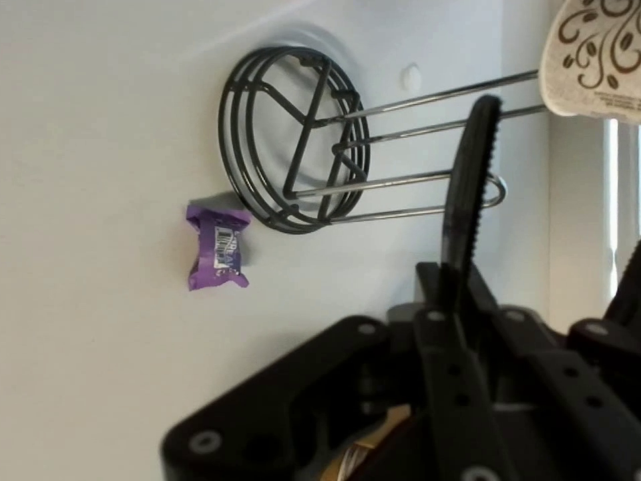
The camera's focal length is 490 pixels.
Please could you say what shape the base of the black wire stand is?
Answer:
Round, like a ring
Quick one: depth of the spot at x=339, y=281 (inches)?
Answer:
19.9 inches
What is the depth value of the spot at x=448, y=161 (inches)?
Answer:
26.9 inches
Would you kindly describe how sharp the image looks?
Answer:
Slightly soft and grainy
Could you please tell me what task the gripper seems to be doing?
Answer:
Possibly reaching to pick something up
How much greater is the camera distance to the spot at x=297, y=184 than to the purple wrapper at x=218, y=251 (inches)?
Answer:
3.7 inches
